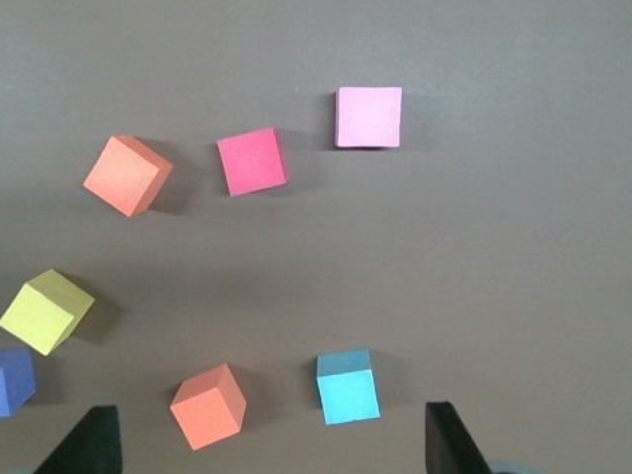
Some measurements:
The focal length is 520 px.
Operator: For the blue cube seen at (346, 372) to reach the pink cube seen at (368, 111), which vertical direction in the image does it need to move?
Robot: Up
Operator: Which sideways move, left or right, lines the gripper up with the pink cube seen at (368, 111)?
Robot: Right
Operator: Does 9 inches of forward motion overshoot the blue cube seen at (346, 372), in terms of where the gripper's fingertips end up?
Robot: No
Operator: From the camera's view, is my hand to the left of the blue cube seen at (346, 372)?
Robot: Yes
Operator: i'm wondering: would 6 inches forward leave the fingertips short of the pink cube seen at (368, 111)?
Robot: Yes
